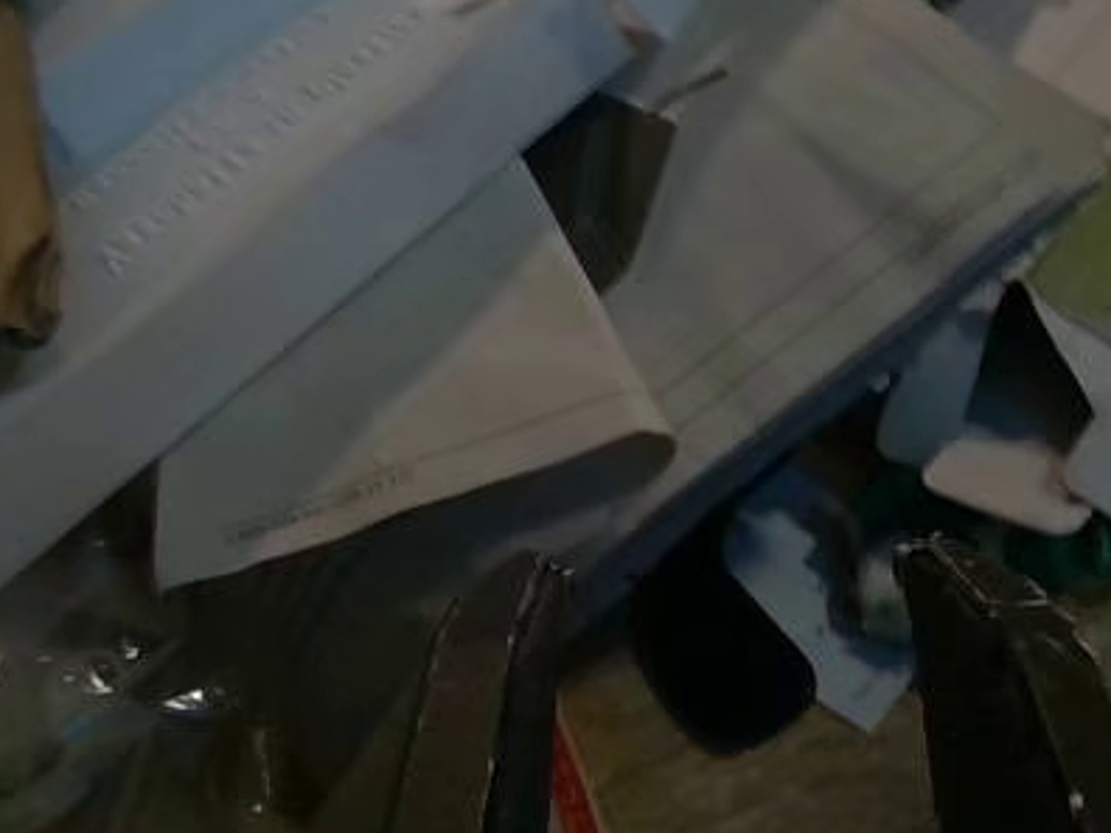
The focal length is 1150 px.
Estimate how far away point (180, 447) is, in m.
0.134
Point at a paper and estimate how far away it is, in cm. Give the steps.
Location: (469, 371)
Edge pixels: (159, 549), (600, 308)
Span in pixels = √((600 − 159)² + (549 − 308)²) = 503 px
Actual span ≈ 5.6 cm
Distance from the camera = focal length × actual span / span in pixels = 1150 × 5.6 / 503 = 12.8 cm
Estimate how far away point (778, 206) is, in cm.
15.1
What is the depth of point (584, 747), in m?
0.171
